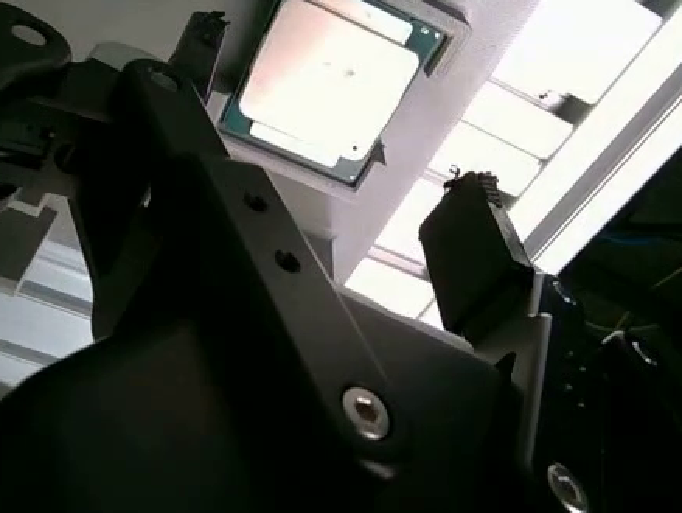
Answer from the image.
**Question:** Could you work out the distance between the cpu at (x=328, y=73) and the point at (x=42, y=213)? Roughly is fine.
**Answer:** About 4 inches

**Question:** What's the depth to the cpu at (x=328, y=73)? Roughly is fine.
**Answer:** About 7 inches

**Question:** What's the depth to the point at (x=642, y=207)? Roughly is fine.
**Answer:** About 48 inches

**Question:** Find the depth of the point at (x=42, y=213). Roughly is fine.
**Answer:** About 8 inches

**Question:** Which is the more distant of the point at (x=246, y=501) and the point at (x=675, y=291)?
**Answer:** The point at (x=675, y=291)

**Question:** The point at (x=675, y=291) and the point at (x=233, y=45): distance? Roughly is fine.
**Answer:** About 56 inches

